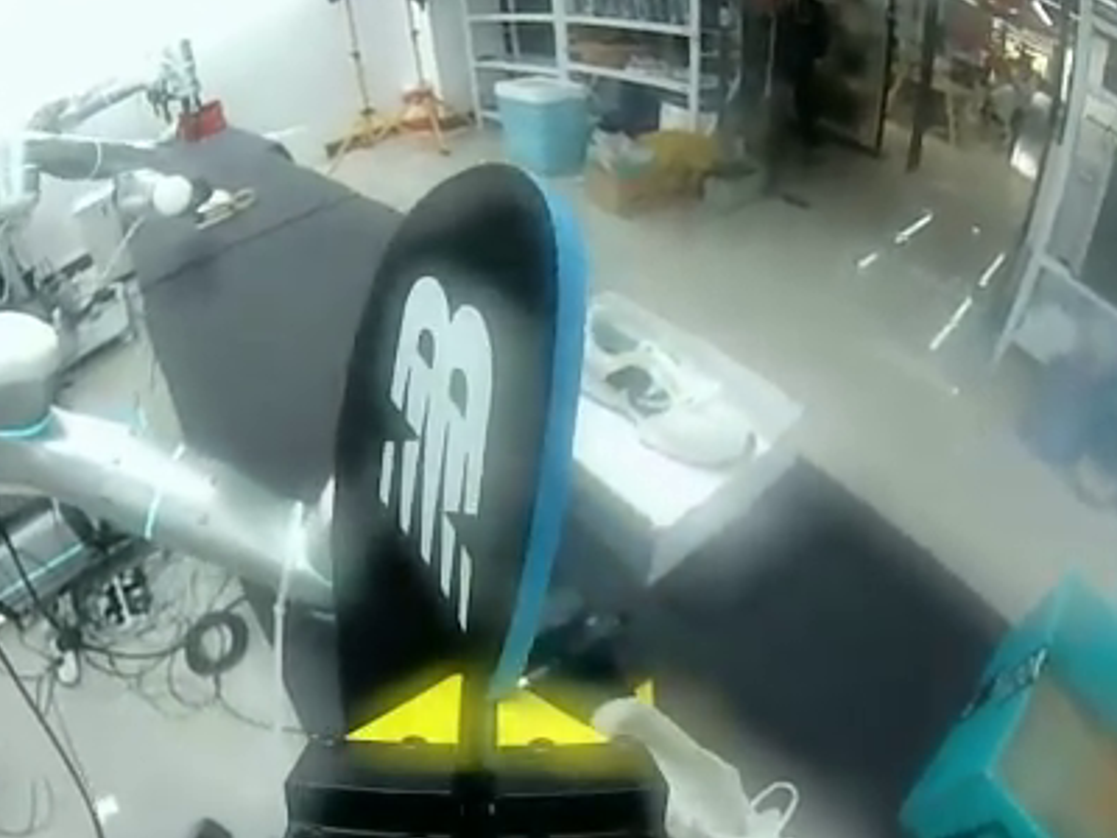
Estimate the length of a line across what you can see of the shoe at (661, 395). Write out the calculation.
Physical span ≈ 10.4 cm
Edge pixels: (637, 432), (681, 367)
Span in the image = √((681 − 637)² + (432 − 367)²) = 78 px
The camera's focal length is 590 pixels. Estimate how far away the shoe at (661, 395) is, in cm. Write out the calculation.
Depth = focal length × physical span ÷ span in the image = 590 × 10.4 ÷ 78 = 78.7 cm
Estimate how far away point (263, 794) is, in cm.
116.9
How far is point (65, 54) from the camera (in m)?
2.38
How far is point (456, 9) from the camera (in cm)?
383.5
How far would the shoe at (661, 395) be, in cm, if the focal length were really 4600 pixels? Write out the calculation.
Depth = focal length × physical span ÷ span in the image = 4600 × 10.4 ÷ 78 = 613.3 cm
